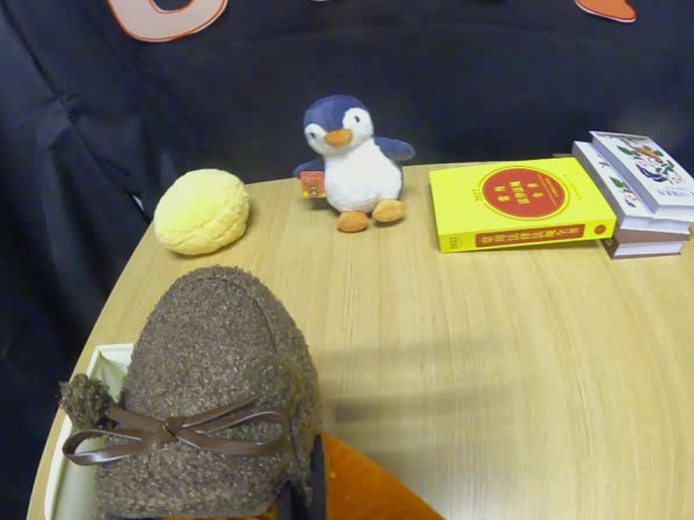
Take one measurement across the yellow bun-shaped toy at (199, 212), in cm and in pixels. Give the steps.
Real span ≈ 15.5 cm
Edge pixels: (155, 212), (248, 212)
Apparent span = 248 − 155 = 93 px
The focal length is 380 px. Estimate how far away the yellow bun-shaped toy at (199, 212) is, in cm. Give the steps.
Distance from the camera = focal length × real span ÷ apparent span = 380 × 15.5 ÷ 93 = 63.3 cm
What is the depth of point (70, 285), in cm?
95.5
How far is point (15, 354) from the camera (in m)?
0.750
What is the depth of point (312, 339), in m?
0.476
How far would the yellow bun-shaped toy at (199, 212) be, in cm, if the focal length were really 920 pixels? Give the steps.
Distance from the camera = focal length × real span ÷ apparent span = 920 × 15.5 ÷ 93 = 153.3 cm
